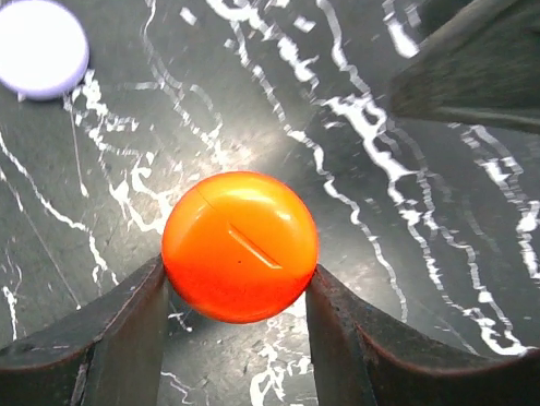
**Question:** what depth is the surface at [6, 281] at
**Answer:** about 8.3 inches

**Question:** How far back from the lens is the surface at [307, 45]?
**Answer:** about 10.3 inches

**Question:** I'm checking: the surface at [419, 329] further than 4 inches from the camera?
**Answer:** yes

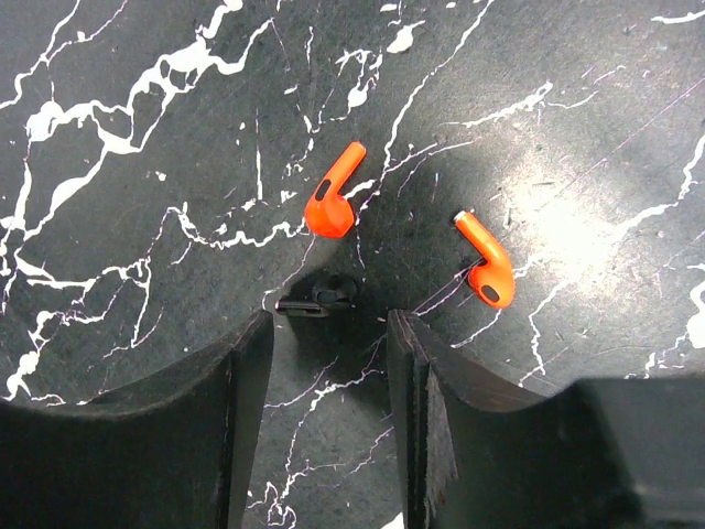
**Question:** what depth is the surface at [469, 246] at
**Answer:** about 5.7 inches

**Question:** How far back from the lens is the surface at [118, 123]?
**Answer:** about 6.6 inches

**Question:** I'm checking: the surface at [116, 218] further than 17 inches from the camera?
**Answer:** no

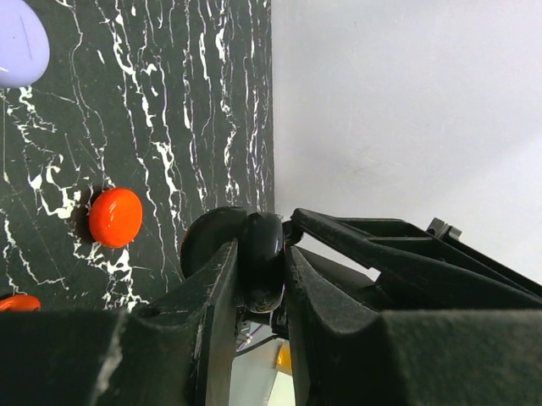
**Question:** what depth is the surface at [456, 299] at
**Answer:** about 5.6 inches

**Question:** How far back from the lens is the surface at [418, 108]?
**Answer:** about 25.6 inches

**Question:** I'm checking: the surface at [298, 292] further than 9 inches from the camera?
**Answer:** no

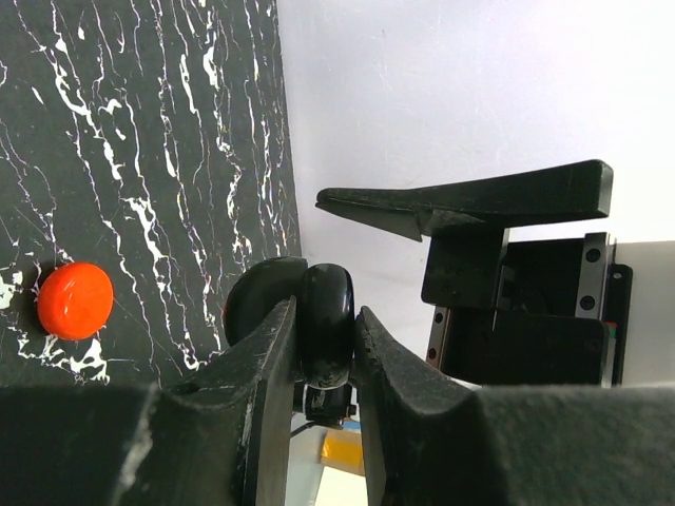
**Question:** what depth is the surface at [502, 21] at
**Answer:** about 23.2 inches

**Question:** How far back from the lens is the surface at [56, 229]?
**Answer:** about 10.2 inches

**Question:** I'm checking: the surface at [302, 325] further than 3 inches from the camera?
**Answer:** yes

